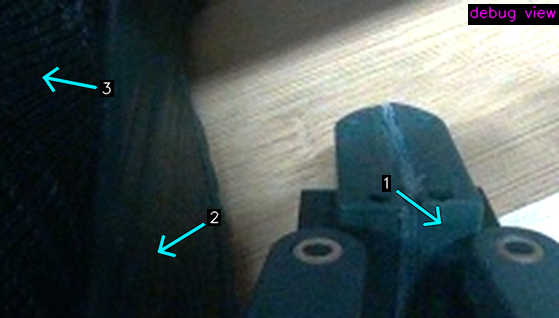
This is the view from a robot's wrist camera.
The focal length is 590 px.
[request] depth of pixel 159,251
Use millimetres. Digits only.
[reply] 78
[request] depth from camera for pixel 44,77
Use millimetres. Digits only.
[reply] 75
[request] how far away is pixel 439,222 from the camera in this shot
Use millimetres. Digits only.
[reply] 75
